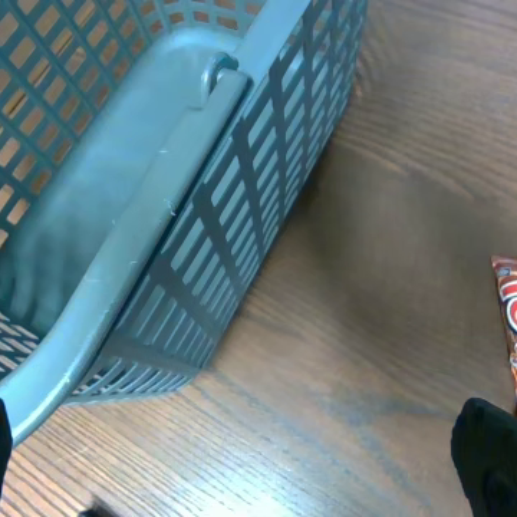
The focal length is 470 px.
| side shift to align with the grey basket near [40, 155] | 7.0 inches left |
| fingers to the grey basket forward along the gripper's axis | 14.5 inches |
